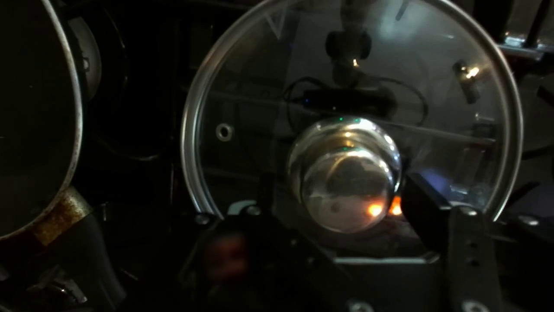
Input: With the knob located at (349, 190) as zero, what's the depth of the spot at pixel (44, 166)? Answer in mm.
Output: 55 mm
Input: Which of these is closer to the viewer: the spot at pixel (10, 135) or the spot at pixel (321, 128)?
Output: The spot at pixel (321, 128)
Input: So how far away from us is the spot at pixel (360, 23) in this picture? Answer in mm.
Output: 168 mm
Input: Is it more than 450 mm from the camera to the spot at pixel (209, 113)?
Output: No
Input: What is the depth value of the spot at pixel (359, 80)? Answer in mm.
Output: 180 mm
Input: Looking at this photo, what's the depth of the spot at pixel (370, 192)? Answer in mm.
Output: 155 mm
Input: Measure the knob located at (349, 190) to the spot at pixel (321, 128), straight line. Answer in mm.
Output: 36 mm
